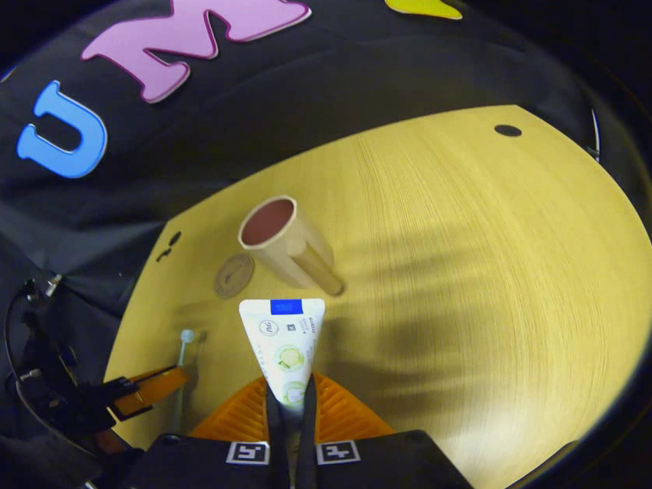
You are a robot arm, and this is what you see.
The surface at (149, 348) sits 15 in from the camera.
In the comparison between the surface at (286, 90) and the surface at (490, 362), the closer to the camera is the surface at (490, 362).
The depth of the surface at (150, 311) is 18 in.
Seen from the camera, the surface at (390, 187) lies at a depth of 14 in.
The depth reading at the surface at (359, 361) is 9 in.
